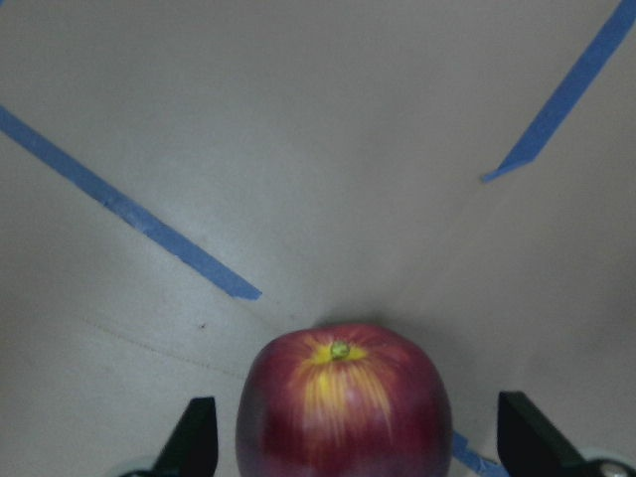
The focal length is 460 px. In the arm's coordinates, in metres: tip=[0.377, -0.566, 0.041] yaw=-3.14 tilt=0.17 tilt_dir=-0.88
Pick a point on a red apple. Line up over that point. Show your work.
Red apple: at (343, 399)
Spot straight below the gripper: (354, 404)
Offset right in the image ≈ -0.003 m
Offset up in the image ≈ 0.006 m
Image right, in the arm's axes = (cos(yaw), sin(yaw)) = (cos(-3.14), sin(-3.14)) = (-1.000, -0.002)
Image up, in the arm's axes = (-sin(yaw), cos(yaw)) = (0.002, -1.000)
Move = offset right × image right + offset up × image up = -0.003 × (-1.000, -0.002) + 0.006 × (0.002, -1.000) = (0.003, -0.006) m
New position = tip + move = (0.377, -0.566) + (0.003, -0.006) = (0.380, -0.572) m
Distance to move = √(0.003² + (-0.006)²) = 0.007 m
Lined up before the move (within 0.02 m)? 0.007 < 0.02, so yes
